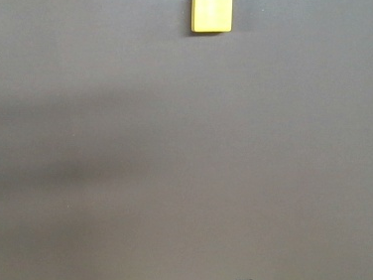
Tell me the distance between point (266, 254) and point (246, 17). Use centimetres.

Roughly 39.7 cm in a straight line.

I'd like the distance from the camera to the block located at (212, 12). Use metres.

Roughly 0.525 m.

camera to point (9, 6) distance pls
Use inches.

Its depth is about 21.1 in.

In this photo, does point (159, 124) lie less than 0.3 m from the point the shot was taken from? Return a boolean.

false

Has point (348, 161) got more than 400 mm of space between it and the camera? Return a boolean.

true

